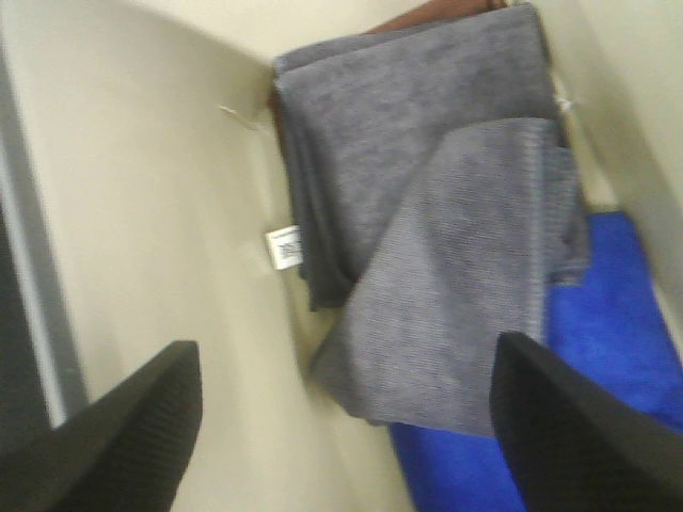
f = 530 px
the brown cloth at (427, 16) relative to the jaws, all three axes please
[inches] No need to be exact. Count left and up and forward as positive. [-2, +3, +11]
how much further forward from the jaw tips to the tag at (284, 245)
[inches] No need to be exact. 9
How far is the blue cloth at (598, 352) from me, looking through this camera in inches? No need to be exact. 12
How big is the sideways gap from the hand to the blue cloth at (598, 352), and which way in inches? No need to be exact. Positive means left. -6
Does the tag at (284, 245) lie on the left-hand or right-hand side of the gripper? left
